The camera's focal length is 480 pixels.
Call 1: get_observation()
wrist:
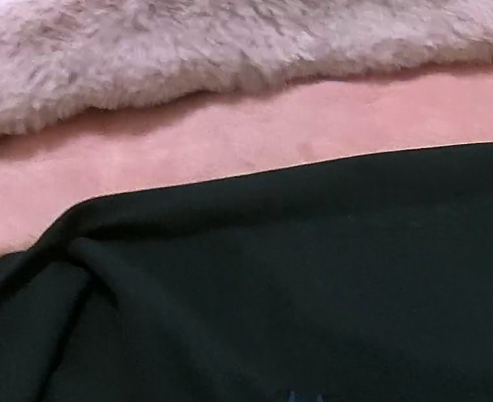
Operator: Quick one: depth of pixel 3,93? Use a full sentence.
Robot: By my estimate, pixel 3,93 is 28.5 cm from the camera.
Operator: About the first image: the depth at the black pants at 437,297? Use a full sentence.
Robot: The distance from the camera to the black pants at 437,297 is 17.1 cm.
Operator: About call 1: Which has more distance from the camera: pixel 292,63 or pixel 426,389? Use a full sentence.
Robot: Between pixel 292,63 and pixel 426,389, the one that lies farther from the camera is pixel 292,63.
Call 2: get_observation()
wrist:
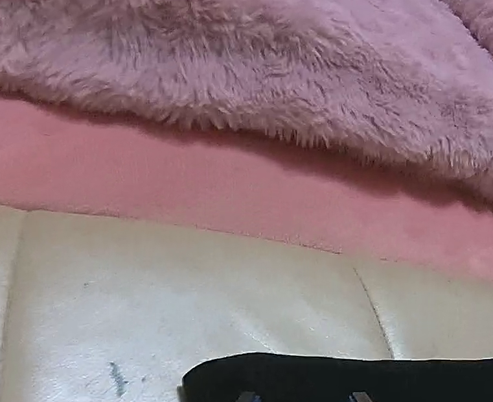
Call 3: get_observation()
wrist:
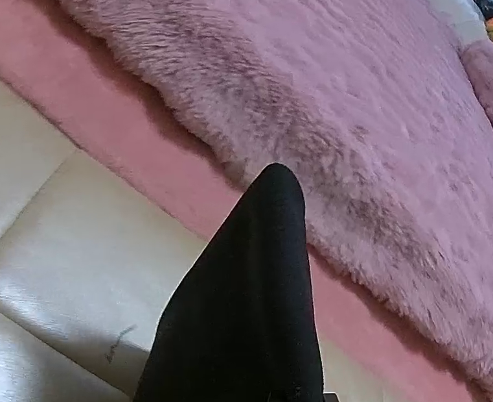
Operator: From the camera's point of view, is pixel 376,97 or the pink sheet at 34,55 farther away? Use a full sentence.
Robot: Comparing the pink sheet at 34,55 with pixel 376,97, the object at greater depth is pixel 376,97.
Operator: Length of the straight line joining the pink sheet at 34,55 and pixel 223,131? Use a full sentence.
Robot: A straight line from the pink sheet at 34,55 to pixel 223,131 would be 18.8 cm long.
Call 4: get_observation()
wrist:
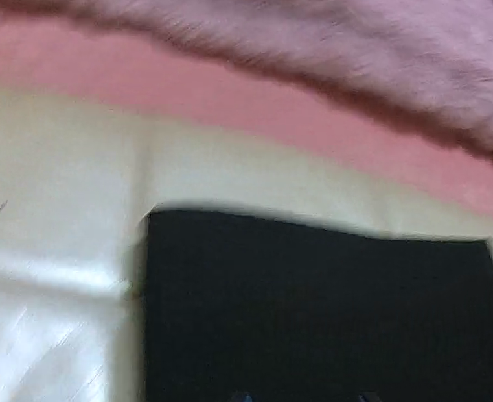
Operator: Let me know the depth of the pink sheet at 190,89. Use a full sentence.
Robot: The camera sees the pink sheet at 190,89 at a depth of 39.4 cm.
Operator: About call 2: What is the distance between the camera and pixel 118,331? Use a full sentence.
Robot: Pixel 118,331 sits 20.9 cm from the camera.
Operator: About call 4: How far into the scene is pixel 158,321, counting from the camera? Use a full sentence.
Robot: The distance between the lens and pixel 158,321 is 22.5 cm.
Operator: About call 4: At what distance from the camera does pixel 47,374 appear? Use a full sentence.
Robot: The distance between the lens and pixel 47,374 is 22.1 cm.
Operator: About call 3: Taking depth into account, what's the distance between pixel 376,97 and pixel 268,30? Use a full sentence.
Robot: The direct distance between pixel 376,97 and pixel 268,30 works out to 25.6 cm.
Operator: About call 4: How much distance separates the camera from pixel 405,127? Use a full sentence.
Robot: The range from the camera to pixel 405,127 is 47.5 cm.
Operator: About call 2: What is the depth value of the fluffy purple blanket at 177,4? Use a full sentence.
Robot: The range from the camera to the fluffy purple blanket at 177,4 is 28.0 cm.
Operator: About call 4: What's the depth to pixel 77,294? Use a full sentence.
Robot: The distance from the camera to pixel 77,294 is 25.5 cm.
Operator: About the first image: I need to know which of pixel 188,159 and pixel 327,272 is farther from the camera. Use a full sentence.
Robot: Between pixel 188,159 and pixel 327,272, the object deeper in the scene is pixel 188,159.
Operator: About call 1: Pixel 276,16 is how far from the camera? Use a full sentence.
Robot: From the lens, pixel 276,16 is about 28.1 cm away.
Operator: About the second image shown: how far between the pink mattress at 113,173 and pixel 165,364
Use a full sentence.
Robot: Measured in 3D, the distance from the pink mattress at 113,173 to pixel 165,364 is 12.3 cm.
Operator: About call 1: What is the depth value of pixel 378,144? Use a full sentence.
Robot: The picture puts pixel 378,144 at a depth of 27.0 cm.
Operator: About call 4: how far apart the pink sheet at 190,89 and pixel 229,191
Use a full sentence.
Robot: The distance from the pink sheet at 190,89 to pixel 229,191 is 10.6 cm.
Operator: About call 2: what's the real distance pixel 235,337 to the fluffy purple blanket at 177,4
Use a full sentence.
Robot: The 3D distance between pixel 235,337 and the fluffy purple blanket at 177,4 comes to 19.8 cm.
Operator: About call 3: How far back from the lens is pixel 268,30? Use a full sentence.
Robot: In camera coordinates, pixel 268,30 has a depth of 46.1 cm.
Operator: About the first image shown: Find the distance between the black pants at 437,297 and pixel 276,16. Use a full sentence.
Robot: The distance separating the black pants at 437,297 and pixel 276,16 is roughly 19.3 cm.
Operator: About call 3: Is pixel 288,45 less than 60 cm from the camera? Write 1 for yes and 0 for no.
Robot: 1
